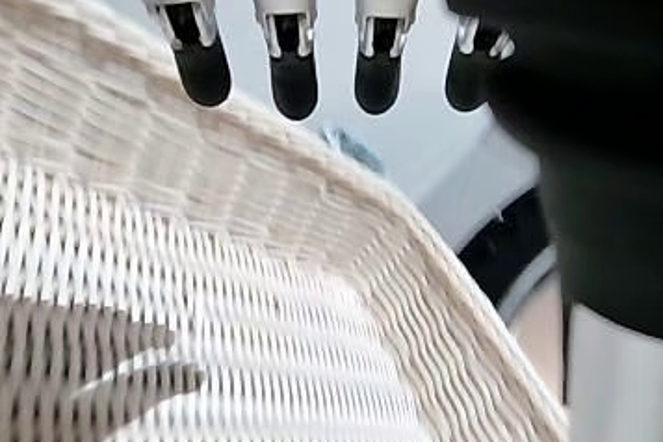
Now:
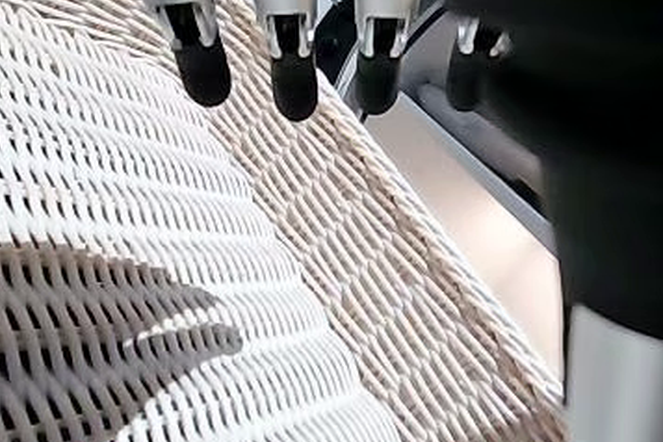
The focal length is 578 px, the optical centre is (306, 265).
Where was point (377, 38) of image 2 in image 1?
on the gripper
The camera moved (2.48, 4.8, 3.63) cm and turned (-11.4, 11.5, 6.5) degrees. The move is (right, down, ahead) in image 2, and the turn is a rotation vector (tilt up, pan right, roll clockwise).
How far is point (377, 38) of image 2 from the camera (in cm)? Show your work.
In image 1: it moves with the camera, so can't triangulate
Depth by eye ≈ 14.9 cm
